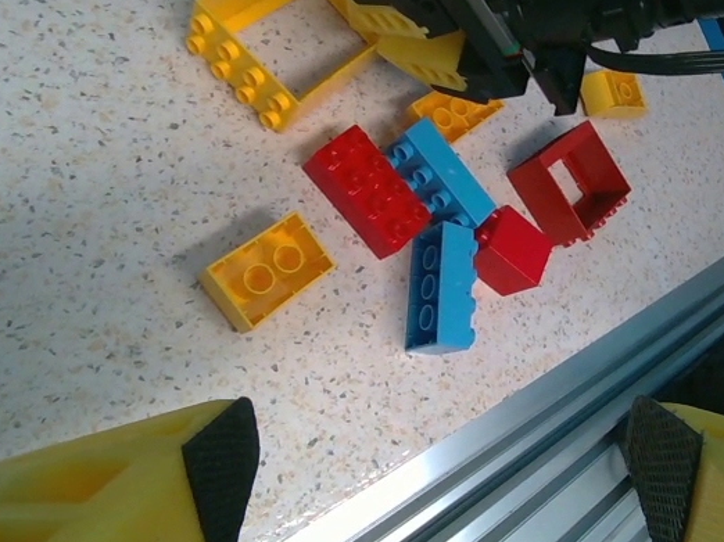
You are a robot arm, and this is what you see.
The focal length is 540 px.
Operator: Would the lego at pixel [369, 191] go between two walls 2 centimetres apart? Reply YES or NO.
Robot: NO
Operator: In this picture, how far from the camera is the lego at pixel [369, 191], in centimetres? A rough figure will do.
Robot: approximately 27 centimetres
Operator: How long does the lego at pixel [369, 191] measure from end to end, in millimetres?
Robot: approximately 62 millimetres
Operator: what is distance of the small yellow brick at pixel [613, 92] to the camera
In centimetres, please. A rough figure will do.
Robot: approximately 41 centimetres
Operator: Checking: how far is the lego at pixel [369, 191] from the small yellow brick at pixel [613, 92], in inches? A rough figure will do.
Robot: approximately 9 inches
